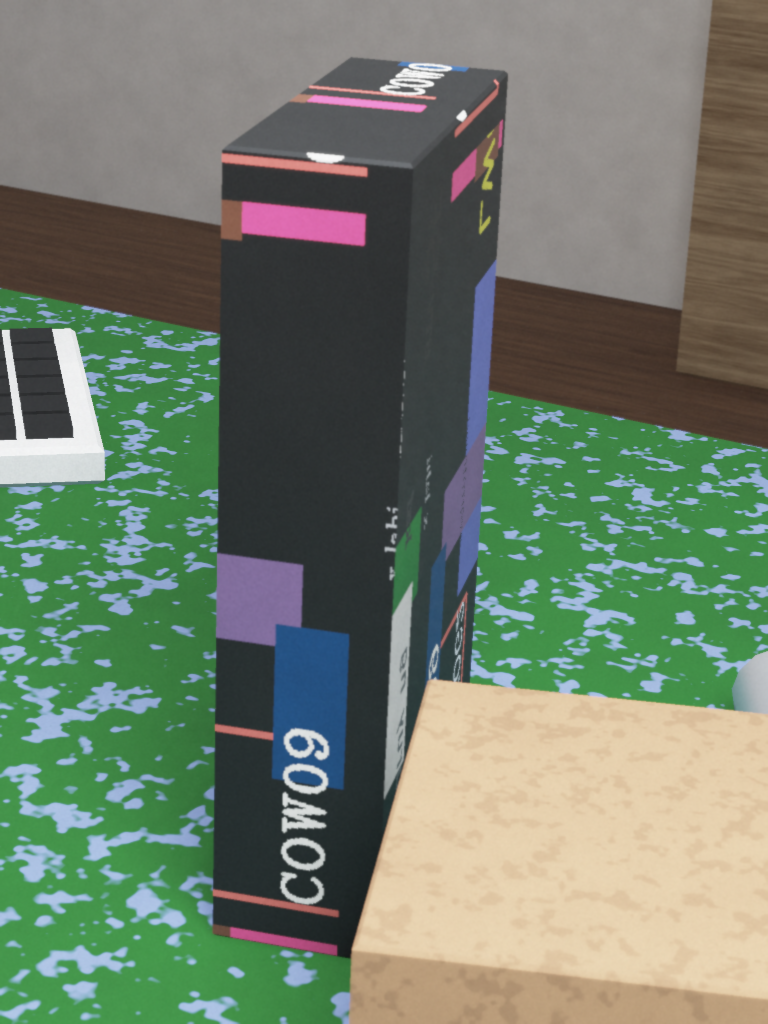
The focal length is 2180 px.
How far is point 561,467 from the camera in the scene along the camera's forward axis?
768mm

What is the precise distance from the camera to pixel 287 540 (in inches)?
17.71

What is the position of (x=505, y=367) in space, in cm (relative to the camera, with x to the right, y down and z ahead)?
(17.0, -20.2, 305.4)

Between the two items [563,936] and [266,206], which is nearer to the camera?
[563,936]

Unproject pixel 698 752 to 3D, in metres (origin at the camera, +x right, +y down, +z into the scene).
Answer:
(0.059, 0.045, 0.412)

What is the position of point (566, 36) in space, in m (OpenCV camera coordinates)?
(0.275, -0.715, 3.282)

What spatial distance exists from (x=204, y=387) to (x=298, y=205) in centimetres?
41.1

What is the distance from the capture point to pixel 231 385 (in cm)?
44.0

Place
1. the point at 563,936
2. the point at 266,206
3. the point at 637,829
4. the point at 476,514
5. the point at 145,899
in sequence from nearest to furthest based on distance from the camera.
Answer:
1. the point at 563,936
2. the point at 637,829
3. the point at 266,206
4. the point at 145,899
5. the point at 476,514

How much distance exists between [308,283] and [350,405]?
26 mm

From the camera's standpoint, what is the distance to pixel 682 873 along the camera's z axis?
37.2cm

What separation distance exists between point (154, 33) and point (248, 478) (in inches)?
129.33

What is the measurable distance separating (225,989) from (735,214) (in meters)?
2.571

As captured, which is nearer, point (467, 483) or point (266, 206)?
point (266, 206)

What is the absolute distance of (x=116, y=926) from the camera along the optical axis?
494 millimetres

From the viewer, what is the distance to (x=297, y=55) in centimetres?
350.5

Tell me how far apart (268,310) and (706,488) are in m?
0.352

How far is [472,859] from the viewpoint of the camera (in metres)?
0.373

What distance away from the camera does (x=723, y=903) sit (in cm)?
36.4

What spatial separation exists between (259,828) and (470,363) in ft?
0.382

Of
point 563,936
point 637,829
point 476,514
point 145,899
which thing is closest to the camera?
point 563,936

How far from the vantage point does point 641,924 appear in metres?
0.357
